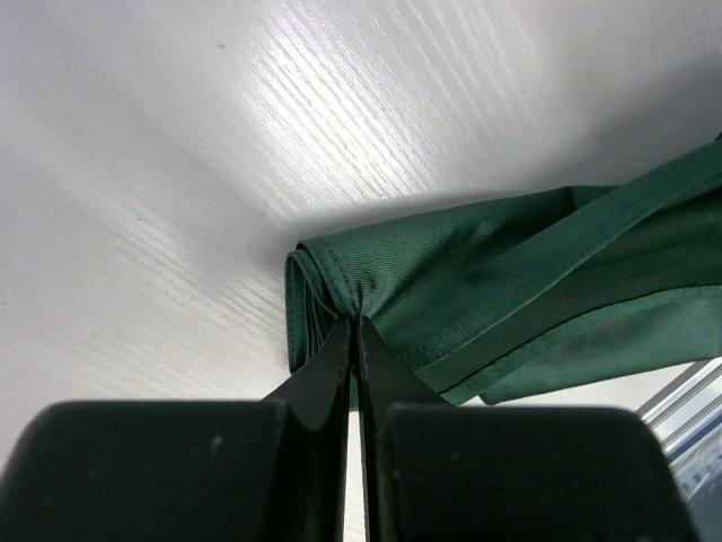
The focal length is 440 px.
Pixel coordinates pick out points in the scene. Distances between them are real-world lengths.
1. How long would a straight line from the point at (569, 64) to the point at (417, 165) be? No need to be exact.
About 67 millimetres.
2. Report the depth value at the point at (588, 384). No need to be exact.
About 224 millimetres.
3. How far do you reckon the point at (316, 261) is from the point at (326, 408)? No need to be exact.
About 79 millimetres.
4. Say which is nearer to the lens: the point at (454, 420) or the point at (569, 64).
The point at (454, 420).
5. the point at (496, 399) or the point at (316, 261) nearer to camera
The point at (316, 261).
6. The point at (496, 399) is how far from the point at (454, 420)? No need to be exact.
About 196 millimetres.
